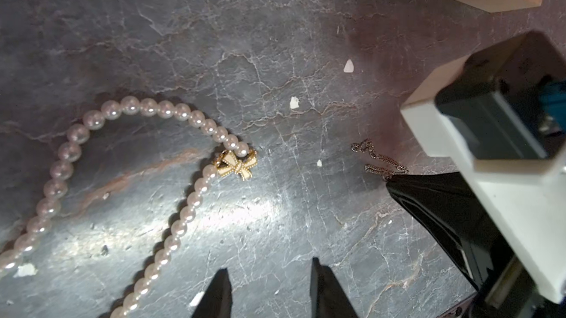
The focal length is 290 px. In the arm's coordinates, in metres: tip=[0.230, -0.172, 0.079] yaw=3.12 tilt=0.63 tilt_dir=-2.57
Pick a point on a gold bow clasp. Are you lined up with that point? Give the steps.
Gold bow clasp: pixel (236, 166)
Going straight down, the gripper lands at: (206, 204)
Gap right in the image ≈ 0.016 m
Gap up in the image ≈ 0.018 m
Image right, in the arm's axes = (cos(yaw), sin(yaw)) = (cos(3.12), sin(3.12)) = (-1.000, 0.022)
Image up, in the arm's axes = (-sin(yaw), cos(yaw)) = (-0.022, -1.000)
Move = gap right × image right + gap up × image up = 0.016 × (-1.000, 0.022) + 0.018 × (-0.022, -1.000) = (-0.016, -0.018) m
Target = tip + move = (0.230, -0.172) + (-0.016, -0.018) = (0.214, -0.190) m
Distance to move = √((-0.016)² + (-0.018)²) = 0.024 m
Lined up (within 0.02 m)? 0.024 ≥ 0.02, so no
